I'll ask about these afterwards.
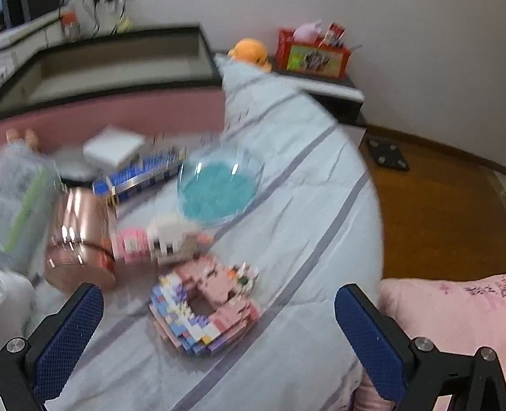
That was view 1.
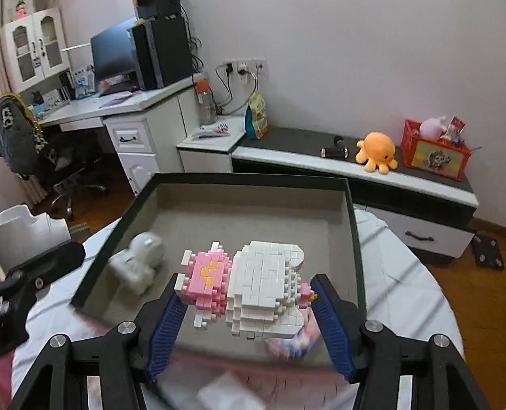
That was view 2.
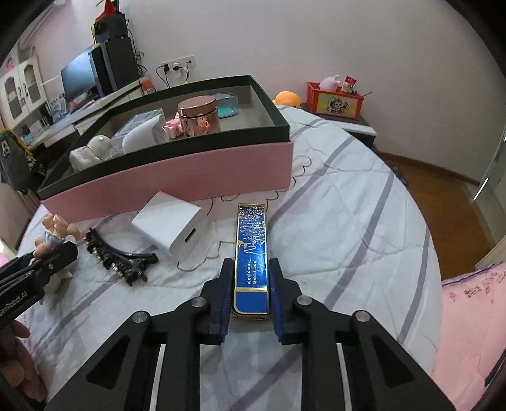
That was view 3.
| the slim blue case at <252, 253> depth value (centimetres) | 11.6 |
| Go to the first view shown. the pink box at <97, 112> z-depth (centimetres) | 21.4 |
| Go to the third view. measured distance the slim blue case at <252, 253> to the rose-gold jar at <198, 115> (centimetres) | 15.9 |
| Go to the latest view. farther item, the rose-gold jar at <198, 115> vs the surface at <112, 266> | rose-gold jar at <198, 115> |
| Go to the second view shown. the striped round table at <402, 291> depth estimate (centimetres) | 23.3 |
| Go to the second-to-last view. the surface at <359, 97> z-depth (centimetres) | 108.0 |
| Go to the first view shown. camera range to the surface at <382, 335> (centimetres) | 7.4 |
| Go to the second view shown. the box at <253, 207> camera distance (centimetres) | 35.6 |
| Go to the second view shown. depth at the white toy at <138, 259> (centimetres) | 24.8 |
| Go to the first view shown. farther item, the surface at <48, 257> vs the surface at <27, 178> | surface at <27, 178> |
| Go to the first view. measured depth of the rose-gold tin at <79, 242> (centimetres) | 13.0 |
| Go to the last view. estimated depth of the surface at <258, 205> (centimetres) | 14.7 |
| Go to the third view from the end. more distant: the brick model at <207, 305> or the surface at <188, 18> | surface at <188, 18> |
